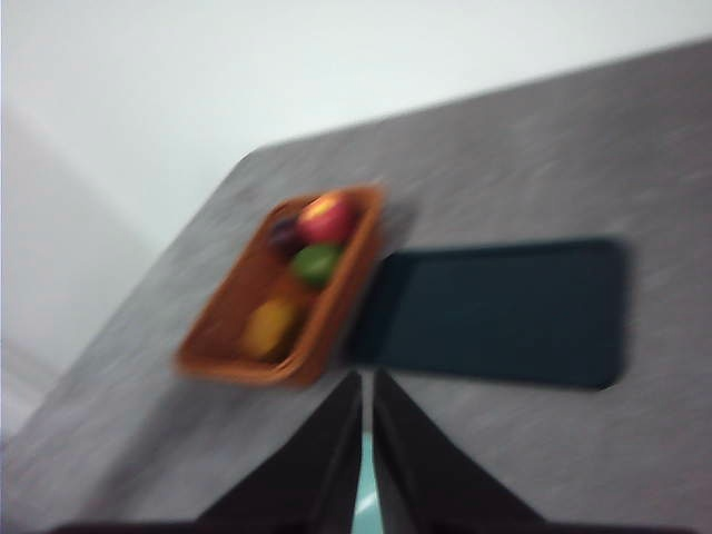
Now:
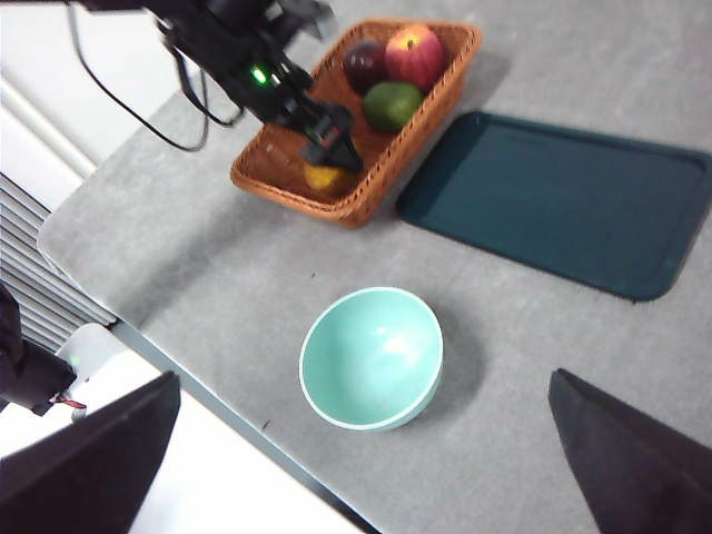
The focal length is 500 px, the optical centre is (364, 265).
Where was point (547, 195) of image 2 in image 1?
[481, 308]
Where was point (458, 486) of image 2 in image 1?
out of view
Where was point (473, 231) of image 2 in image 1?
[422, 360]
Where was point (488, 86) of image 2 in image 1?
[404, 230]
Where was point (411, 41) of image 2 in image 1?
[321, 209]
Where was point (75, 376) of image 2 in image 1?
out of view
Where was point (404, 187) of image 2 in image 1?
[349, 334]
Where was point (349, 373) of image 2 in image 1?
out of view
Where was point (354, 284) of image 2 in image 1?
hidden
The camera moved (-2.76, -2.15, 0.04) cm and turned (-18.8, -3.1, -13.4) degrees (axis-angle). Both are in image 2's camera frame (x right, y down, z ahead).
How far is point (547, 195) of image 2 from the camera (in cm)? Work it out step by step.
In image 1: (481, 308)
Lens distortion: small
With the camera's turn undone = (481, 308) rotated by (18.8, 3.1, 13.4) degrees = (518, 173)
Disparity in x = 518 - 547 = -29 px
Pixels from centre = 518 - 364 = 154 px
Depth = (focal length · move right - pixels from centre · move ahead) / disparity = (500 · (-2.76) - 154 · 0.04) / (-29) = (-1380 - 6.16) / (-29) = -1386.16 / (-29) = 47.8 cm
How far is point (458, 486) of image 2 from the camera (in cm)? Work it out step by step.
In image 1: out of view, so can't triangulate
Estimated depth ≈ 37.4 cm
